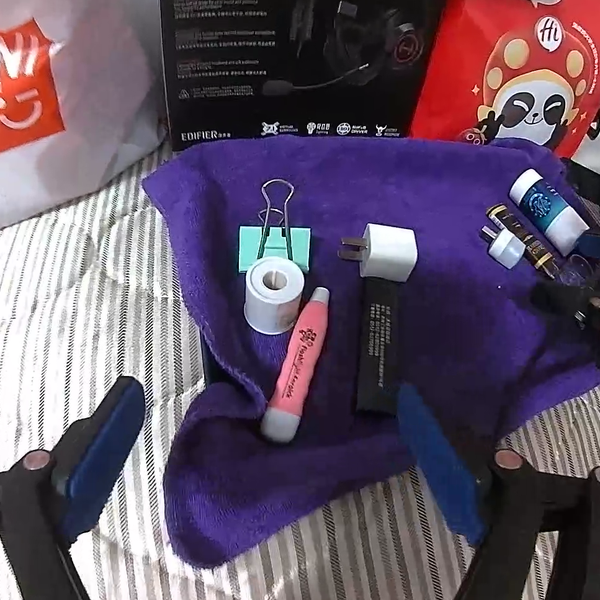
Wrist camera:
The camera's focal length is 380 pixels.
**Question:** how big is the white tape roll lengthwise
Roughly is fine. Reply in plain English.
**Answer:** Physically, the white tape roll is about 40 mm in length.

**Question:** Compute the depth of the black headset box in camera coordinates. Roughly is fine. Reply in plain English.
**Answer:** In camera coordinates, the black headset box has a depth of 218 mm.

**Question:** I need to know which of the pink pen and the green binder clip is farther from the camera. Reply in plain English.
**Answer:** For the pink pen versus the green binder clip, the deeper object is the green binder clip.

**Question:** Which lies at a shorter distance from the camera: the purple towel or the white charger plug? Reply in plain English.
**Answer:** Checking the purple towel against the white charger plug, the one with less depth is the white charger plug.

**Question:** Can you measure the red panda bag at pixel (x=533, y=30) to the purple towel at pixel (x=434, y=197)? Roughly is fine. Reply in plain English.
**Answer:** The actual distance between the red panda bag and the purple towel is close to 182 mm.

